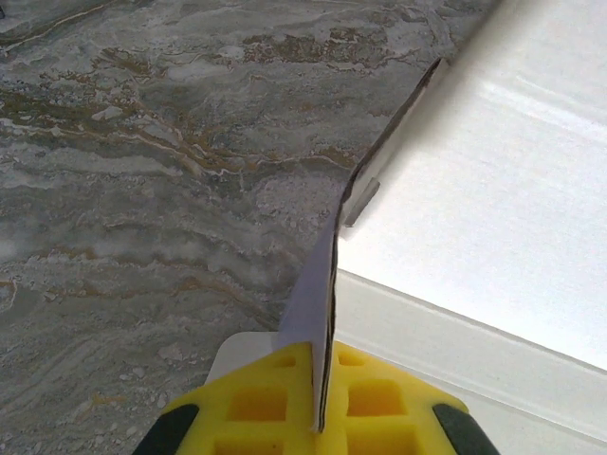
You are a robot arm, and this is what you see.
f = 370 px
Operator: Between the point at 156,121 and the point at 109,381, which is nearer the lens?
Robot: the point at 109,381
Operator: Tell me the distance from the camera to the point at 266,351. Measure in inches.
Robot: 7.3 inches
Operator: How much further from the lens than the point at 132,415 is the point at 167,243 (inches)?
Robot: 1.3 inches
Operator: So how far away from us is the point at 15,207 in this picture (inches)?
Robot: 7.3 inches
Operator: Between the point at 15,207 and the point at 334,76, what's the distance (inches)?
Robot: 8.3 inches
